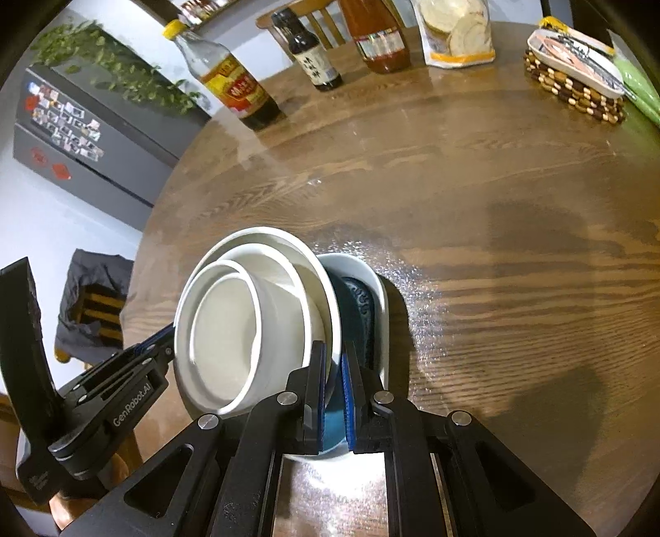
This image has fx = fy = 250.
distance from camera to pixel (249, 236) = 6.1 inches
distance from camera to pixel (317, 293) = 5.3 inches
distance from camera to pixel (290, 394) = 3.2 inches
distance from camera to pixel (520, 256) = 5.6 inches
